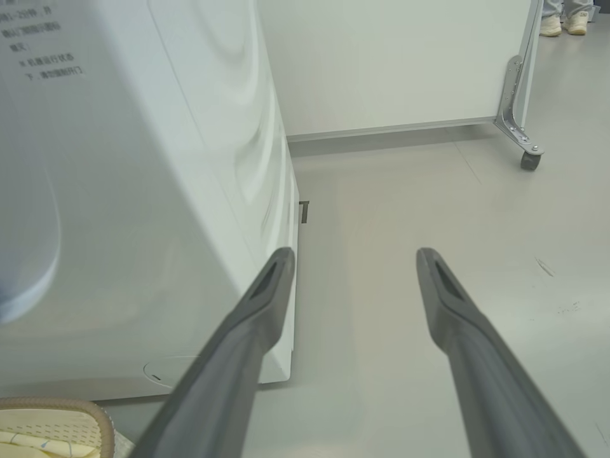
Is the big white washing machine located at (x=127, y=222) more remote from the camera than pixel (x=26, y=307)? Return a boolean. False
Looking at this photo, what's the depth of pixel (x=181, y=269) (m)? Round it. About 0.25m.
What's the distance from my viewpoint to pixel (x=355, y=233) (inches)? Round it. About 26in.
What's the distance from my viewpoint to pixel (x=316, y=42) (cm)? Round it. About 72cm.
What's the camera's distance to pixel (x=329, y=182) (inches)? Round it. About 33in.
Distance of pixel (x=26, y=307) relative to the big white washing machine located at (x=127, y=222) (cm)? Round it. About 15cm.
